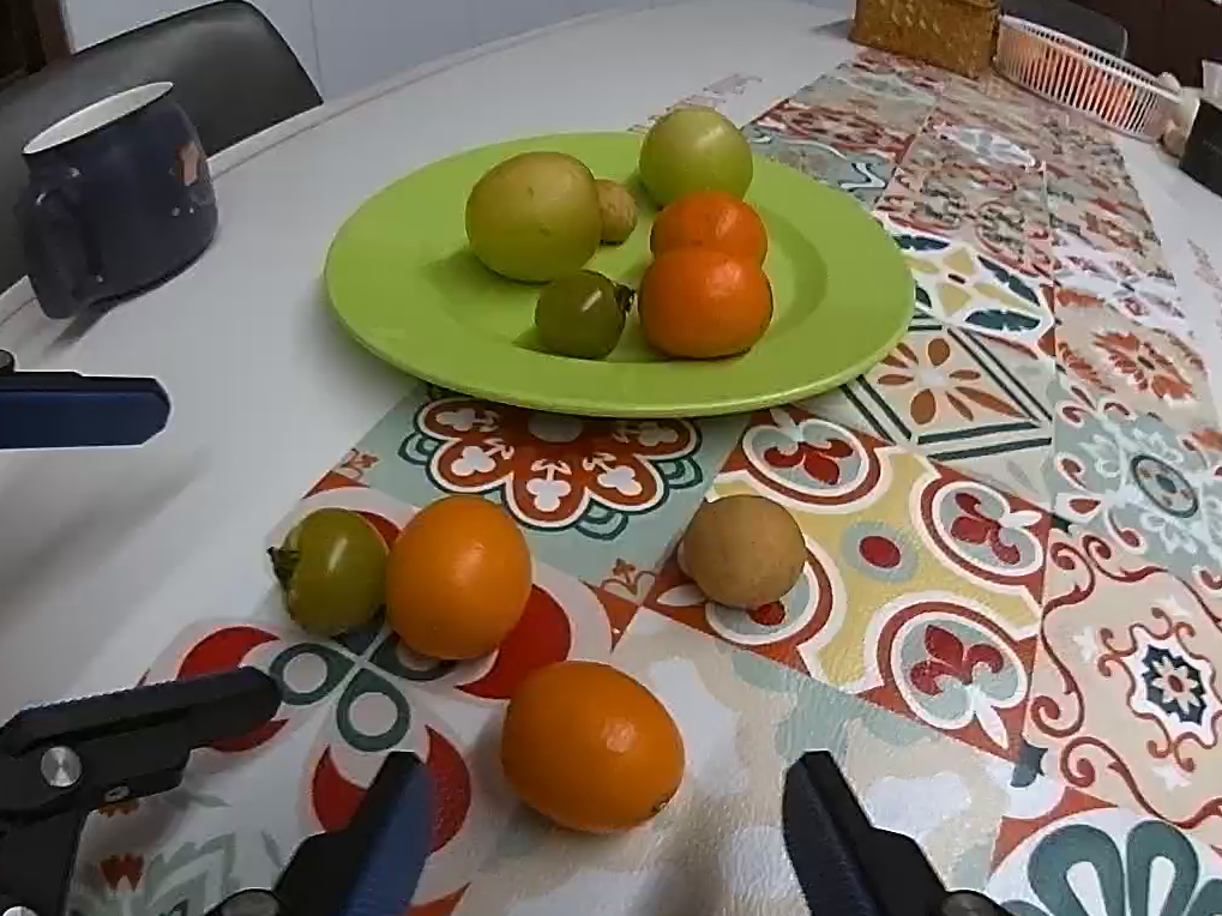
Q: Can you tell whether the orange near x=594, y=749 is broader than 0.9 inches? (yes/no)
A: Yes
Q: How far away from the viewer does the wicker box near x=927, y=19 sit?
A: It's about 23.4 inches away.
